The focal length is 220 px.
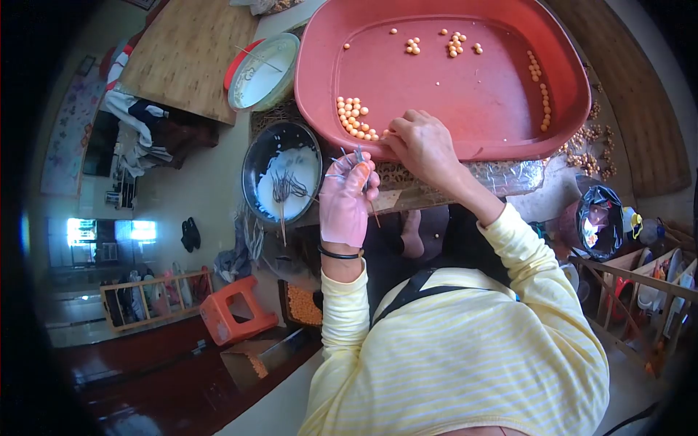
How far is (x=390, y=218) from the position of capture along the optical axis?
2.677 ft

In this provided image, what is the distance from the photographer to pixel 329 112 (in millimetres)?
373

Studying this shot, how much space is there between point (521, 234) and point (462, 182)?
120 mm

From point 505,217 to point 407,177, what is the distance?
0.17m

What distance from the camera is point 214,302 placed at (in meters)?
0.79

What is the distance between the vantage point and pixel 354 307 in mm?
323

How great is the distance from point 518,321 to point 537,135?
0.996 ft

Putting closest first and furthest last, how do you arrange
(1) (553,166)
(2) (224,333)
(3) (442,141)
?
(3) (442,141)
(1) (553,166)
(2) (224,333)

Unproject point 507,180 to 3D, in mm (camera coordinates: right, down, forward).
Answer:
(225, -64, 317)

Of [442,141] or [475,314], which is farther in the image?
[442,141]

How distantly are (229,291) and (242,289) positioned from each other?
2.99 inches

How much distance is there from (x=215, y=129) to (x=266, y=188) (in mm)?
1208

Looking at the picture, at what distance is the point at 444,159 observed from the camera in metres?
0.27

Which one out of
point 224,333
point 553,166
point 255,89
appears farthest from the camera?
point 224,333

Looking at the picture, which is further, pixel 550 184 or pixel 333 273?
pixel 550 184

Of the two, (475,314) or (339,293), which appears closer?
(475,314)

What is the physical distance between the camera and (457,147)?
1.056 feet

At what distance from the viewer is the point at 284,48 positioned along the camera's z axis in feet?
1.31

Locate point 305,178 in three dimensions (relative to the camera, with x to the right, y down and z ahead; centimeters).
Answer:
(-12.3, -7.5, 40.6)

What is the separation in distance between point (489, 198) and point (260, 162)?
17.70 inches

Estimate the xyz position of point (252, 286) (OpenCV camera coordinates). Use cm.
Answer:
(-62.2, 35.8, 102.4)

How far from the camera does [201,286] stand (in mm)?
1133

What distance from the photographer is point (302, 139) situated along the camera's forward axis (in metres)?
0.41
